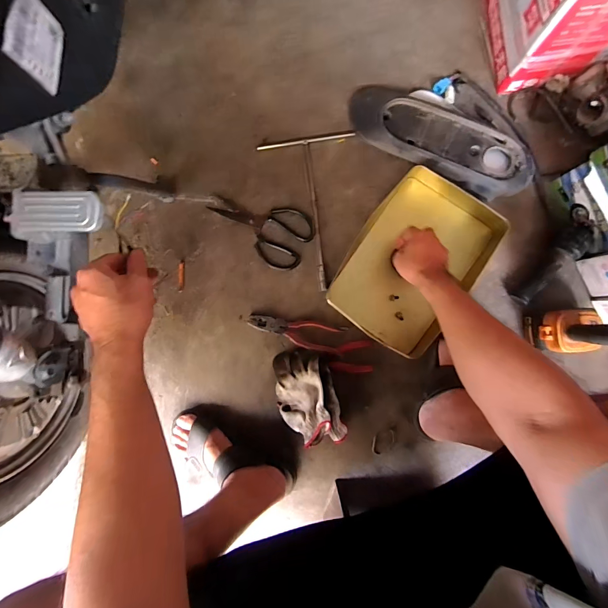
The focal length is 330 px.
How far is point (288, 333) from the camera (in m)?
0.625
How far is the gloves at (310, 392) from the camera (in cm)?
61.9
